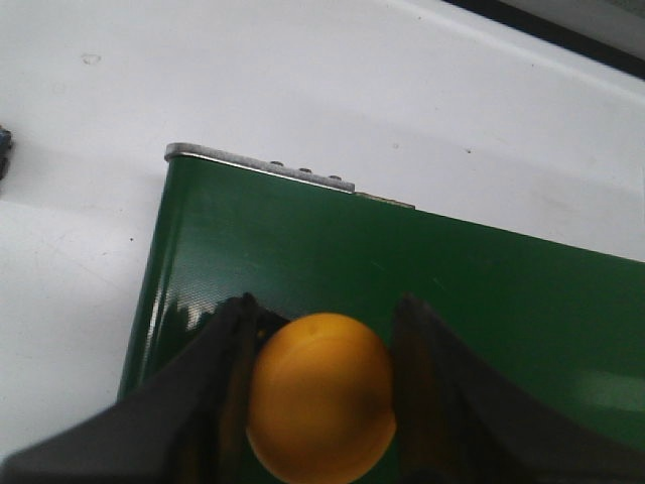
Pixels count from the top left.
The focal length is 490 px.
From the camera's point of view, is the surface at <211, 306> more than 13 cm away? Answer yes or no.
Yes
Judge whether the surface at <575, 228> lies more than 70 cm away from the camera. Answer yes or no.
No
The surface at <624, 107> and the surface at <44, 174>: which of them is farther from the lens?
The surface at <624, 107>
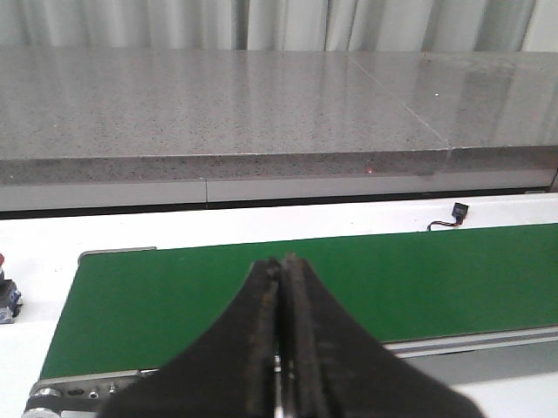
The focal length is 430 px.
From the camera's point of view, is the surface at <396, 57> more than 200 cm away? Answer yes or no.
No
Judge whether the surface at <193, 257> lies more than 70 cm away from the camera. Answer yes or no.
No
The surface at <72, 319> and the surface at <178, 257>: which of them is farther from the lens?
The surface at <178, 257>
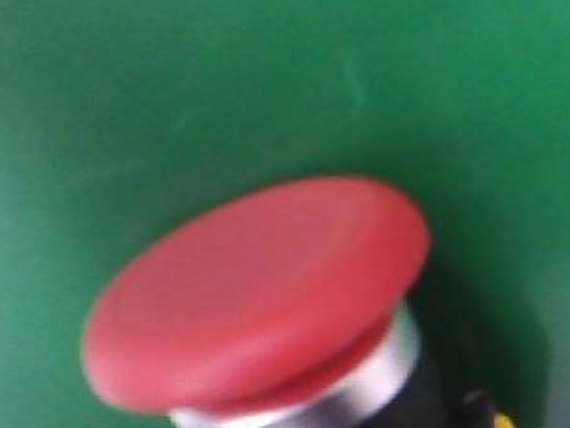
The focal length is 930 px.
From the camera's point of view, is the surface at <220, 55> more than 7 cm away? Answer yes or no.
Yes
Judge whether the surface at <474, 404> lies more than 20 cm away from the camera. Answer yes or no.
No
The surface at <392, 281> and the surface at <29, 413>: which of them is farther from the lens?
The surface at <29, 413>
